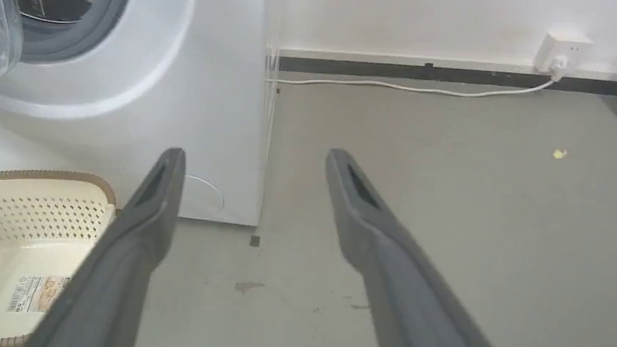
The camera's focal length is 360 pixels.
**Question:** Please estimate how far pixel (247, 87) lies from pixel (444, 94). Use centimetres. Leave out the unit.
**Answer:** 72.7

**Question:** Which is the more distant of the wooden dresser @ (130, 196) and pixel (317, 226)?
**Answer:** not in this picture

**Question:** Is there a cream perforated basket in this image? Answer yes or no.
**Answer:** yes

